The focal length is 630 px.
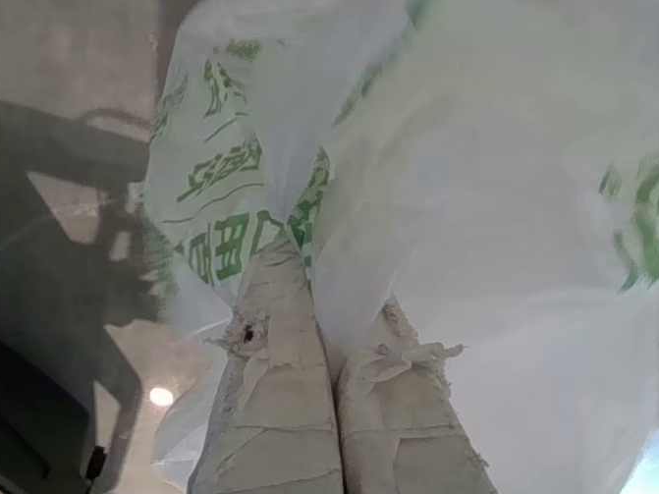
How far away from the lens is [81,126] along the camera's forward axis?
0.511 meters

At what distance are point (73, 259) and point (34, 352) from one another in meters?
0.105

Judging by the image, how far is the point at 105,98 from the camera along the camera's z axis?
1.666ft

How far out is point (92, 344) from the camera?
58.5cm

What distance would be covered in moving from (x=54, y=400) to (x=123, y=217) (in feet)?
0.546

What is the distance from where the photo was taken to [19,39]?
47.8 cm

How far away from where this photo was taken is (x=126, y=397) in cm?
61.4

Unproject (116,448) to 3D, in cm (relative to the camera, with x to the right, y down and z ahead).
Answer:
(-22.4, 21.1, 63.6)

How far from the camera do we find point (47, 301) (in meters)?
0.561

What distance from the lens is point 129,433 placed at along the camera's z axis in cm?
63.1

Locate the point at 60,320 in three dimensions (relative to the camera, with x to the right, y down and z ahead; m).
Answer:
(-0.252, 0.069, 0.570)

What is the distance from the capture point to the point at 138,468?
65.2 centimetres

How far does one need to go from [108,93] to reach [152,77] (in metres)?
0.038

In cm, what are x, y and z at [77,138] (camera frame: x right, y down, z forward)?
(-20.9, -8.9, 51.5)

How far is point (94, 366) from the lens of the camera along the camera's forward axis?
0.595m
